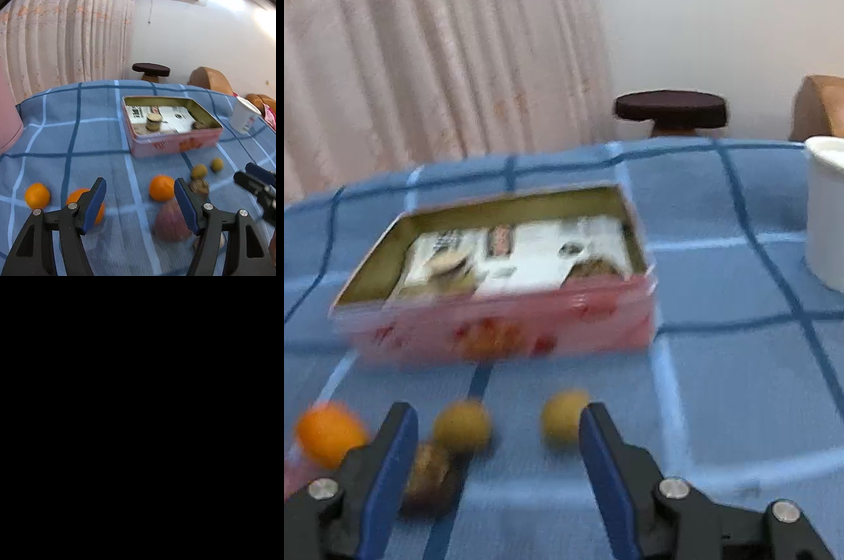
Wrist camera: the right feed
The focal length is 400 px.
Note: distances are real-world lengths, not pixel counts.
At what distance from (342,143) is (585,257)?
3.761ft

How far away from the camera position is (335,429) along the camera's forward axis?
16.2 centimetres

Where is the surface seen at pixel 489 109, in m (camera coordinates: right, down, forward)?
(-0.291, -0.739, 1.581)

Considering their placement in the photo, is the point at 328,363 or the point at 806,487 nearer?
the point at 806,487

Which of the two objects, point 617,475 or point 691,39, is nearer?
point 617,475

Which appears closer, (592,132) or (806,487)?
(806,487)

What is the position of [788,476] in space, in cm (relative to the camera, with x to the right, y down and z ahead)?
(10.9, 8.6, 14.7)

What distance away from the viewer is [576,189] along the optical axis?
0.33 metres

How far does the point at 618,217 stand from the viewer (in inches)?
13.58

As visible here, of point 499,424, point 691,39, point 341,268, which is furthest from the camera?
point 691,39

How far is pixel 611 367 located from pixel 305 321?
26.4 centimetres

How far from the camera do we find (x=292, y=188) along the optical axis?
937 millimetres

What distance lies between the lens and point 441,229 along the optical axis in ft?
1.16

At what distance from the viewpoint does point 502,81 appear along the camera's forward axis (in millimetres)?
1628

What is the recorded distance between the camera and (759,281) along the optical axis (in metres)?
0.27

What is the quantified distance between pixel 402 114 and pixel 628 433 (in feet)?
4.64

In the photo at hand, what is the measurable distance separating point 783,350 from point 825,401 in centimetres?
4.3

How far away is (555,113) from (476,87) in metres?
0.63

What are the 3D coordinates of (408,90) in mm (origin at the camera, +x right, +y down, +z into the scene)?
(-531, -703, 1247)

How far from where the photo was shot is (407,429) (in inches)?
3.67

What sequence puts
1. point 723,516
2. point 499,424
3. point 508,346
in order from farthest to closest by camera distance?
point 508,346 > point 499,424 > point 723,516

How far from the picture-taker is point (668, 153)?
35.9 cm

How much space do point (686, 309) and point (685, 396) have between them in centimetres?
7.4
